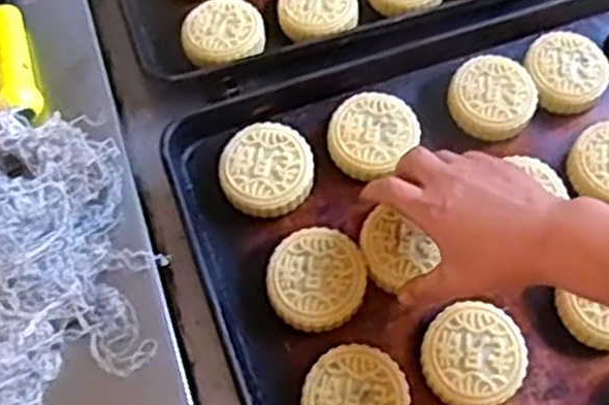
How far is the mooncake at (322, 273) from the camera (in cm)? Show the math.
Endpoints: (316, 227), (316, 332)
Physical size: about 7.6 cm
Size in the image = 332 - 227 = 105 px
Focal length: about 770 px
Distance from the camera = focal length * physical size / size in the image = 770 * 7.6 / 105 = 55.7 cm
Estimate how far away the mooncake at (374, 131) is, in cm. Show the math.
Endpoints: (326, 136), (421, 136)
Physical size: about 7.6 cm
Size in the image = 421 - 326 = 95 px
Distance from the camera = focal length * physical size / size in the image = 770 * 7.6 / 95 = 61.6 cm
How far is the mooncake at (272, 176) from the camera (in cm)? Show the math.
Endpoints: (217, 169), (314, 169)
Physical size: about 7.5 cm
Size in the image = 314 - 217 = 97 px
Distance from the camera = focal length * physical size / size in the image = 770 * 7.5 / 97 = 59.5 cm
